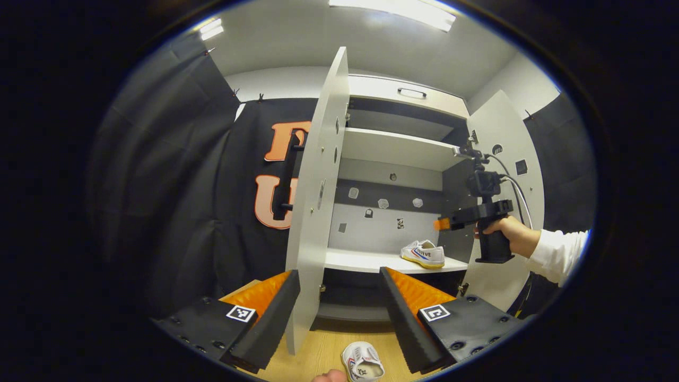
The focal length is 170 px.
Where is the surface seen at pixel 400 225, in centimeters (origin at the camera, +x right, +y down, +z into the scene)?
(26.0, 14.6, 67.0)

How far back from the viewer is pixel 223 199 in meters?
0.771

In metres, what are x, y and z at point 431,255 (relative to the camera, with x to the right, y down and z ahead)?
(0.265, 0.200, 0.405)

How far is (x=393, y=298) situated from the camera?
0.305 ft

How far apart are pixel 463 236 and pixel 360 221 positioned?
1.366 feet

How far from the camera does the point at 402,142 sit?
1.677 feet

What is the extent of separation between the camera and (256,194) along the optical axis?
2.845ft

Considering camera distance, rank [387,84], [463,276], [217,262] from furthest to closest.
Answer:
[217,262], [387,84], [463,276]

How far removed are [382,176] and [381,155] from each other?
112 millimetres

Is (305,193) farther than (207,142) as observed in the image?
No

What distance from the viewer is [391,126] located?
2.193ft

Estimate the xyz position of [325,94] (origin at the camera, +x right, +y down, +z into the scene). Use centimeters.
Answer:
(-1.9, -17.4, 21.9)

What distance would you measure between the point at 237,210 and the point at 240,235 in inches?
6.51

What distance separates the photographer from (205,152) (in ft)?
2.139

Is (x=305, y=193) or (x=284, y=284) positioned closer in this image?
(x=284, y=284)

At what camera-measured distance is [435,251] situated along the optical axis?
0.396 m

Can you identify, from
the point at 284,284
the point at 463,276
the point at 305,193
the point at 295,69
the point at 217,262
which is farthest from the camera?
the point at 295,69

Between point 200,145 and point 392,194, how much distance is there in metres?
0.973

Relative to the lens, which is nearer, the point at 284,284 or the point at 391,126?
the point at 284,284

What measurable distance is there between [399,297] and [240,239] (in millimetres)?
1007

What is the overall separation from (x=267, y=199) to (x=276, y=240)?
258 millimetres

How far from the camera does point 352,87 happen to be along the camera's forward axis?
20.30 inches

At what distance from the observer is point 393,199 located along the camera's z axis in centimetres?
68.8
